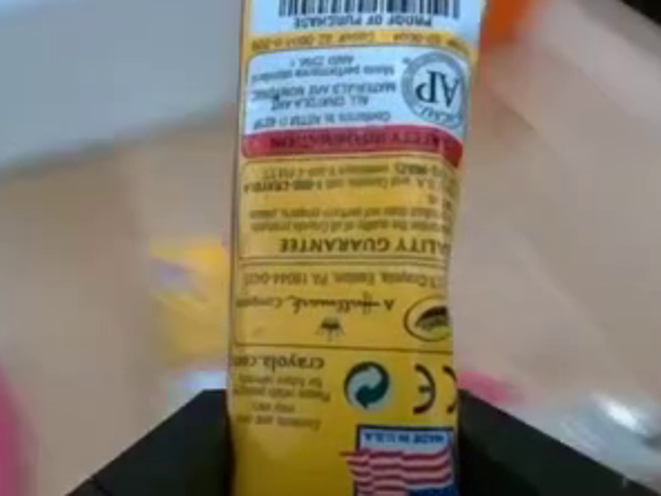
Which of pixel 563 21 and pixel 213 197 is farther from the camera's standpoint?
pixel 563 21

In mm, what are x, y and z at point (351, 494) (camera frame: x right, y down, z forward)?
(2, 30, 87)

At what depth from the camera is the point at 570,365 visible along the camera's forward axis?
258mm

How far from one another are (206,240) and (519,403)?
0.462ft

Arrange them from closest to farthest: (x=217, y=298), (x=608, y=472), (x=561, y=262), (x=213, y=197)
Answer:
(x=608, y=472), (x=217, y=298), (x=561, y=262), (x=213, y=197)

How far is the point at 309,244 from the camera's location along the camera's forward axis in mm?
93

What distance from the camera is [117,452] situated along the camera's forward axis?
0.228 metres

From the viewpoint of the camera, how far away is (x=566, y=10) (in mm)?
439

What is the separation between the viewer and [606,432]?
222 mm

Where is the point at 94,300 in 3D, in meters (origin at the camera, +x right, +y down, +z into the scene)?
(-0.093, 0.020, 0.275)

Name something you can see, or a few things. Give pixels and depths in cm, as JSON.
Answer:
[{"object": "yellow packet", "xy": [351, 269], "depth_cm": 9.1}]

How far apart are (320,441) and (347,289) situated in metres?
0.019

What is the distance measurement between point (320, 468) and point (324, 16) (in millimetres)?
59

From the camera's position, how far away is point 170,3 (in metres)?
0.306

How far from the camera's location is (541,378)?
0.253m

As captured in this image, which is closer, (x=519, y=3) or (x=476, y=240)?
(x=476, y=240)

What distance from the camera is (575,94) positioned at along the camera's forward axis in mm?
378

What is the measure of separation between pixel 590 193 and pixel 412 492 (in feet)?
0.864
